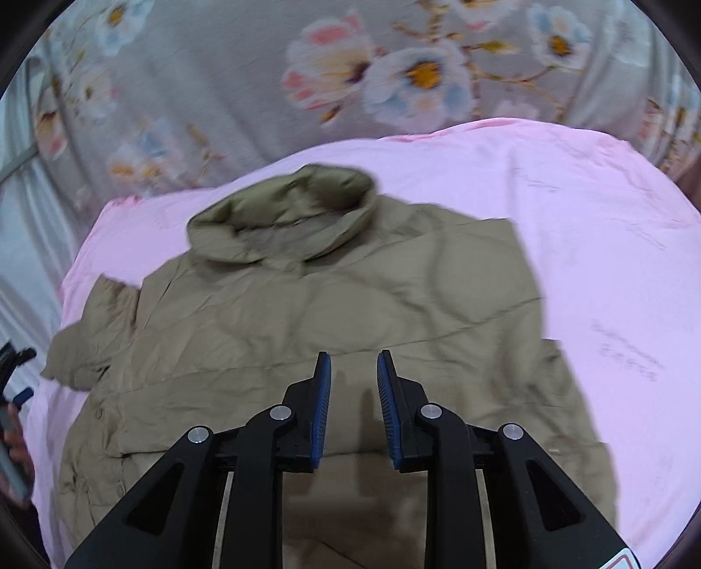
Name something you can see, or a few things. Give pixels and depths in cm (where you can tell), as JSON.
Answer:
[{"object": "grey floral bedspread", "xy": [351, 79], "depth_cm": 37.1}, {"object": "large olive quilted jacket", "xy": [333, 307], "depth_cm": 23.3}, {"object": "pink sheet", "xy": [614, 245]}]

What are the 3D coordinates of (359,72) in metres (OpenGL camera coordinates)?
(0.013, 0.388, -0.358)

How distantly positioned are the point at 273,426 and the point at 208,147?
0.60 metres

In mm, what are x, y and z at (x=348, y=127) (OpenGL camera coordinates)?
(-7, 327, -462)

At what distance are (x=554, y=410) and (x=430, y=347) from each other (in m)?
0.10

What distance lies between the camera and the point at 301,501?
0.12 metres

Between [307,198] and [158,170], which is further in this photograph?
[158,170]

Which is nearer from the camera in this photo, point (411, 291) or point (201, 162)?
point (411, 291)

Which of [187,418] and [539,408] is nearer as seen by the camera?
[539,408]

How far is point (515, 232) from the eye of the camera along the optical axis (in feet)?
0.74

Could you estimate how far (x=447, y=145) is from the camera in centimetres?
42.3

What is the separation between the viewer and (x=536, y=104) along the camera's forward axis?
35.5 centimetres

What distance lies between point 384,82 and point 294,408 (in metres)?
0.52

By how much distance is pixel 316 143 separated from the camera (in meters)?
0.49

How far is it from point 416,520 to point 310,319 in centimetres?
17.5

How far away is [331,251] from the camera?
281 mm

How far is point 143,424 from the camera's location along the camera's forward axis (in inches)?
7.27

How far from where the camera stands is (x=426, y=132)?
0.47m
